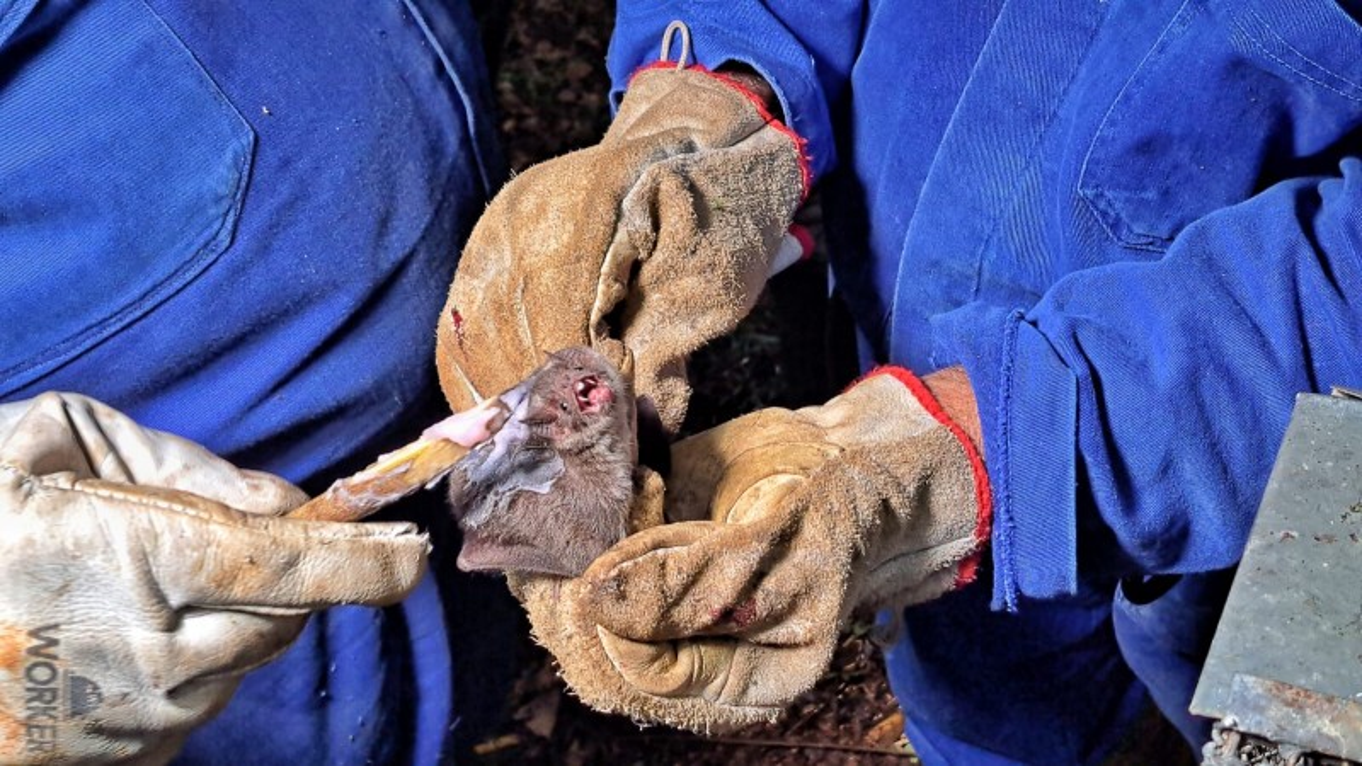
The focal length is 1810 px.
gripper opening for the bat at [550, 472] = 0.061 m
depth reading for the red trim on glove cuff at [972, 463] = 0.737 m
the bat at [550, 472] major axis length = 0.092 m
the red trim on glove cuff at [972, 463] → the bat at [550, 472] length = 0.173 m
